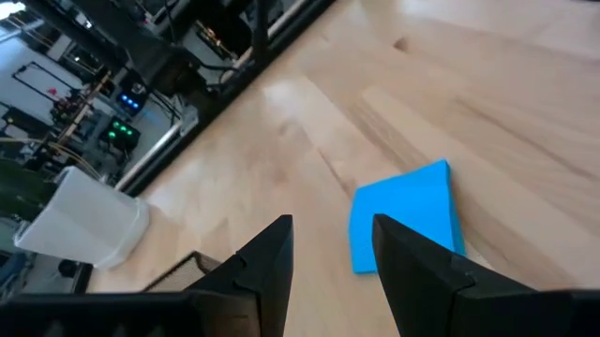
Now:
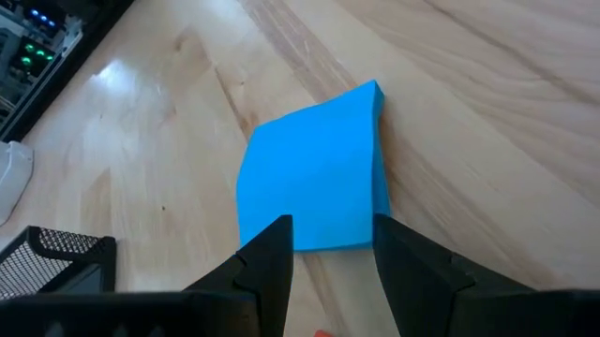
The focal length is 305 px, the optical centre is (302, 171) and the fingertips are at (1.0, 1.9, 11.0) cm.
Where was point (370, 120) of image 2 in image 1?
[445, 184]
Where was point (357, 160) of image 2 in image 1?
[437, 209]
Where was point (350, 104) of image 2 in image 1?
[427, 174]
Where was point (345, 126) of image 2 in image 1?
[427, 188]
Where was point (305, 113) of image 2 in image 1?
[394, 180]
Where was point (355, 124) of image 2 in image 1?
[434, 186]
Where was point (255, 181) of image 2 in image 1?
[363, 224]
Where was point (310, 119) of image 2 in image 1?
[398, 184]
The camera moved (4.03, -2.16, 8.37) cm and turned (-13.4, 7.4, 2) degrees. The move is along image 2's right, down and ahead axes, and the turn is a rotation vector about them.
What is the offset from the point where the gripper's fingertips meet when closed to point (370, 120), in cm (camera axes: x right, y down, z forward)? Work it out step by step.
In image 1: (445, 184)
Lens distortion: small
Without the rotation = (445, 184) rotated by (13.4, -7.4, -2) degrees = (401, 109)
Disparity in x = 401 − 370 = 31 px
Pixels from centre = 401 − 302 = 99 px
Depth = (focal length × move right − pixels from centre × move ahead) ÷ disparity = (305 × 4.03 − 99 × 8.37) ÷ 31 = (1229.15 − 828.63) ÷ 31 = 400.52 ÷ 31 = 12.9 cm
Right of the camera = (x − centre x) × depth ÷ focal length = (370 − 302) × 12.9 ÷ 305 = 2.9 cm
Down from the camera = (y − centre y) × depth ÷ focal length = (120 − 171) × 12.9 ÷ 305 = -2.2 cm
From the fingertips = (right, down, depth) − fingertips = (2.9, -2.2, 12.9) − (1.0, 1.9, 11.0) = (1.9, -4.1, 1.9) cm
If I closed now, would that point be between the fingertips? no
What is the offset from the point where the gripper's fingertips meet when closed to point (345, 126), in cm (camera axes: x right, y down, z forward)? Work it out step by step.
In image 1: (427, 188)
Lens distortion: small
Without the rotation = (427, 188) rotated by (13.4, -7.4, -2) degrees = (384, 113)
Disparity in x = 384 − 345 = 39 px
Pixels from centre = 384 − 302 = 82 px
Depth = (focal length × move right − pixels from centre × move ahead) ÷ disparity = (305 × 4.03 − 82 × 8.37) ÷ 39 = (1229.15 − 686.34) ÷ 39 = 542.81 ÷ 39 = 13.9 cm
Right of the camera = (x − centre x) × depth ÷ focal length = (345 − 302) × 13.9 ÷ 305 = 2.0 cm
Down from the camera = (y − centre y) × depth ÷ focal length = (126 − 171) × 13.9 ÷ 305 = -2.1 cm
From the fingertips = (right, down, depth) − fingertips = (2.0, -2.1, 13.9) − (1.0, 1.9, 11.0) = (1.0, -4.0, 2.9) cm
If I closed now, would that point be between the fingertips? no
